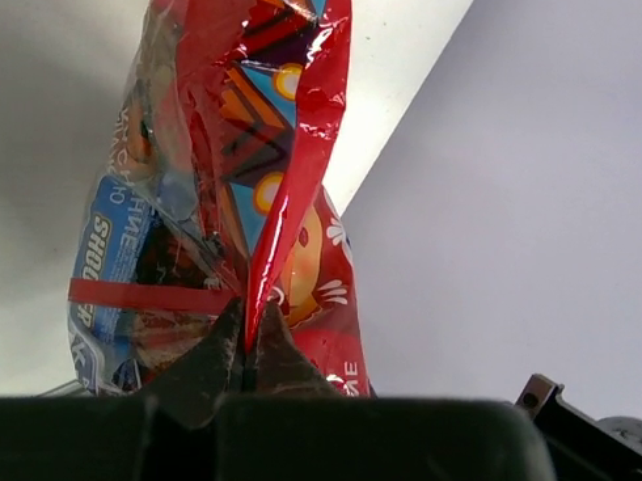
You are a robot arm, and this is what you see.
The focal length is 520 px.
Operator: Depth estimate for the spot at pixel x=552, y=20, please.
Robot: 57.2cm
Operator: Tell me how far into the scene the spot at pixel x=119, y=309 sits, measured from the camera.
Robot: 15.7cm
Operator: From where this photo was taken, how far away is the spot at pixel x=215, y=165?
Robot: 12.4cm
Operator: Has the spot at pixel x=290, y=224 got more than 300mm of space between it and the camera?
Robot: no
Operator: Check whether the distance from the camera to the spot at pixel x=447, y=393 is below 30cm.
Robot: no
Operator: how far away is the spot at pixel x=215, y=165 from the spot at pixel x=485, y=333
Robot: 59.6cm
